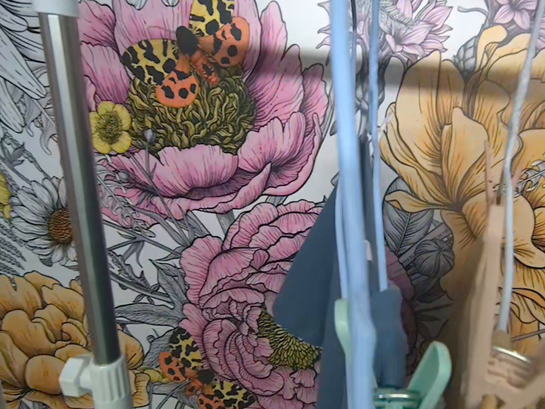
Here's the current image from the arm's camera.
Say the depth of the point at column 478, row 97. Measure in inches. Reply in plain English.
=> The point at column 478, row 97 is at a depth of 16.3 inches.
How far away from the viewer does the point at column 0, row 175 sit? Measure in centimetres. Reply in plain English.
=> Relative to the camera, the point at column 0, row 175 sits at a depth of 61.4 centimetres.
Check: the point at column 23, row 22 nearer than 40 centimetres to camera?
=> no
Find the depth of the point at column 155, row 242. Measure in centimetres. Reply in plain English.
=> The z-distance from the camera to the point at column 155, row 242 is 57.8 centimetres.
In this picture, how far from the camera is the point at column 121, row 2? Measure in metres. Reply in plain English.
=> From where the picture was taken, the point at column 121, row 2 is about 0.508 metres away.
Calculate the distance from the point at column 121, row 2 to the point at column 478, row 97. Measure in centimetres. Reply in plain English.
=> The real-world distance between the point at column 121, row 2 and the point at column 478, row 97 is approximately 41.1 centimetres.
